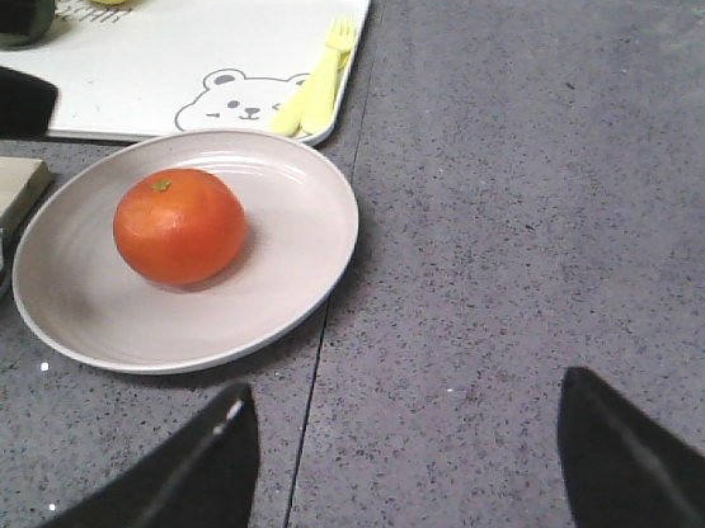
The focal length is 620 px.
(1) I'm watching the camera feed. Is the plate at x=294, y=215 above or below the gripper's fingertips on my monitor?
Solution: Above.
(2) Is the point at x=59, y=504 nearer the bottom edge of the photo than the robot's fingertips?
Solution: Yes.
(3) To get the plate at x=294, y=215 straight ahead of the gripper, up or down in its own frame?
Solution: Down.
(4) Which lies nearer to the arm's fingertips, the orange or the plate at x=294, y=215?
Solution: The orange.
